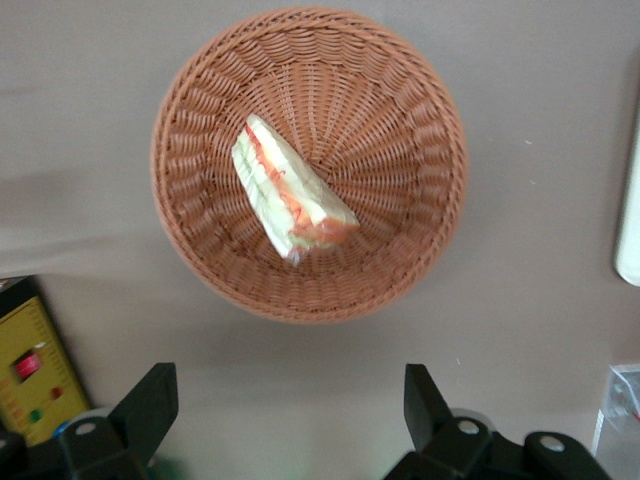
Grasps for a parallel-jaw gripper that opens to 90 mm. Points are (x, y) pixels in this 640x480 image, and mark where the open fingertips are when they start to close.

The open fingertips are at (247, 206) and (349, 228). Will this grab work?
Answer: No

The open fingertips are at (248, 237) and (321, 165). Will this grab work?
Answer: Yes

